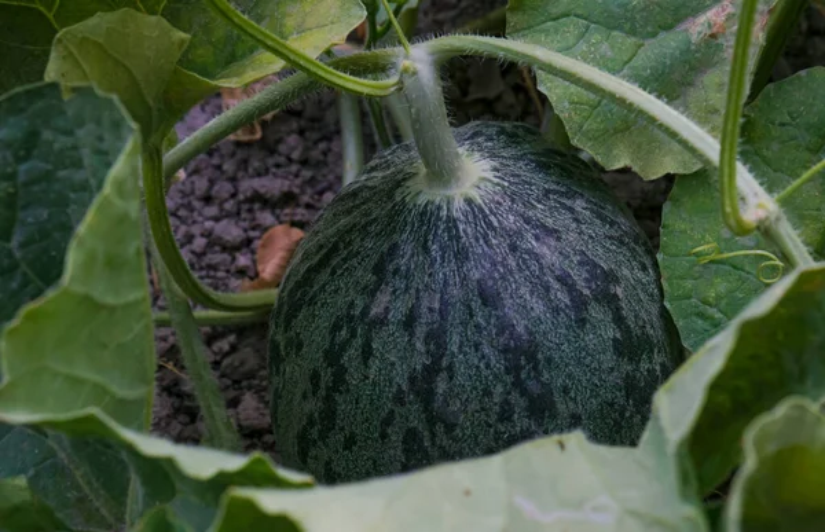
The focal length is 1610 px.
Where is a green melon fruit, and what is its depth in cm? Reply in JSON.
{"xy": [464, 312], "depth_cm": 58.0}
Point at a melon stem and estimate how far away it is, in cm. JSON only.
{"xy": [433, 125], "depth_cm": 58.4}
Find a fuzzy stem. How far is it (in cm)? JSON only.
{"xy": [645, 110], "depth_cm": 55.4}
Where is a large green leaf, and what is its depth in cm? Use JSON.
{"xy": [129, 65], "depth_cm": 54.4}
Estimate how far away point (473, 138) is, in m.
0.65
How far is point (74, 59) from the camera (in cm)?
53.2
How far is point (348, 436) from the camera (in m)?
0.59
